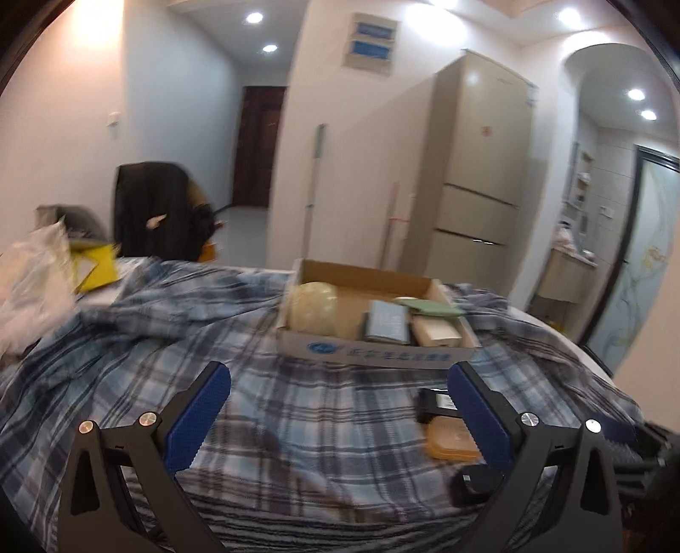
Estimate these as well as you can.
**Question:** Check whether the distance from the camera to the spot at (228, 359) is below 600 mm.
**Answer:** yes

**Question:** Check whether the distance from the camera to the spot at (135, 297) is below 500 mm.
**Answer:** yes

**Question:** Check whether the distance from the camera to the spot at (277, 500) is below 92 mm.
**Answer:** no

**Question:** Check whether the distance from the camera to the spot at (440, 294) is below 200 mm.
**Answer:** no

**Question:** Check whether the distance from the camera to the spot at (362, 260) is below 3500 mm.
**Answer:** yes

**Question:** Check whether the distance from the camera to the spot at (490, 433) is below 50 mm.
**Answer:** no

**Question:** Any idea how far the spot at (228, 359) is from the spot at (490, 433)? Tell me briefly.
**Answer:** Just about 258 mm.

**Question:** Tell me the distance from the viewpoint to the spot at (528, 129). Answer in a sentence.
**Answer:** That's 979 mm.

